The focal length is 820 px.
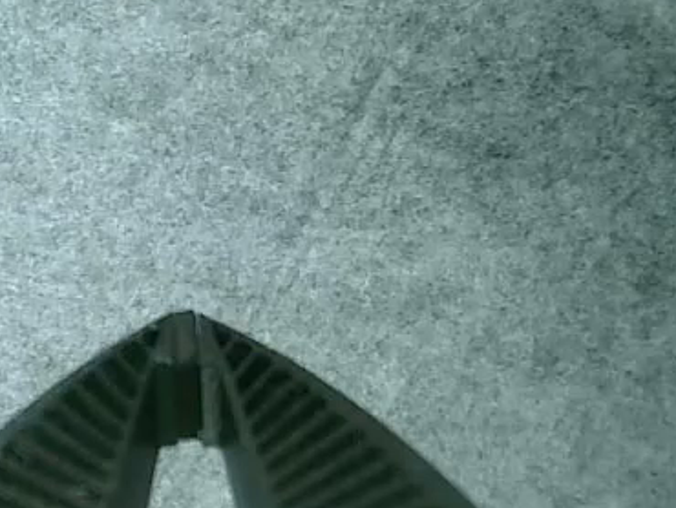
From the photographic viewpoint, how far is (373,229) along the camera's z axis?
0.819ft

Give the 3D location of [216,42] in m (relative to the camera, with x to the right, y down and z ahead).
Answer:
(-0.035, -0.062, 0.235)

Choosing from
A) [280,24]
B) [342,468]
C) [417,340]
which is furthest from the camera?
[417,340]

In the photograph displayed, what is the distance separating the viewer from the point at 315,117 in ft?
0.793

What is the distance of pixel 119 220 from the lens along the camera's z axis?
0.802 feet

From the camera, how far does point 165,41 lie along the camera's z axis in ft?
0.769

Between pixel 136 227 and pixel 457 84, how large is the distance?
104 millimetres

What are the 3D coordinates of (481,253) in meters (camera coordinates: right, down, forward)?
(0.042, -0.001, 0.253)

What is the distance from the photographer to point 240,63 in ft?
0.777

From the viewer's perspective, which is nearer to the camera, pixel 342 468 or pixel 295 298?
pixel 342 468

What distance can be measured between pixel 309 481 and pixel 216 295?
6.24 inches

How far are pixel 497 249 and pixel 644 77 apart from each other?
6.4cm

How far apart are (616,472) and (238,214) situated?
141 millimetres

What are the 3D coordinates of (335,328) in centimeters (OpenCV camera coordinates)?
(-0.1, 2.2, 25.5)

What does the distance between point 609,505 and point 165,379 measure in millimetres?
199

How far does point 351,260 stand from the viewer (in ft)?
0.824

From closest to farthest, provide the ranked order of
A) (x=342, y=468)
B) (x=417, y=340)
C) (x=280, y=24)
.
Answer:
(x=342, y=468)
(x=280, y=24)
(x=417, y=340)

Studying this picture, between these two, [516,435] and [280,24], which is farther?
[516,435]

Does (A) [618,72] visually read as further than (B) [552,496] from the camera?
No

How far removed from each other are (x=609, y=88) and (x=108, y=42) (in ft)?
0.478

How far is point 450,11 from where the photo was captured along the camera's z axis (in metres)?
0.237

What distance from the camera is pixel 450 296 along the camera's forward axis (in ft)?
0.837

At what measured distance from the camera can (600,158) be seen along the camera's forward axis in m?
0.249
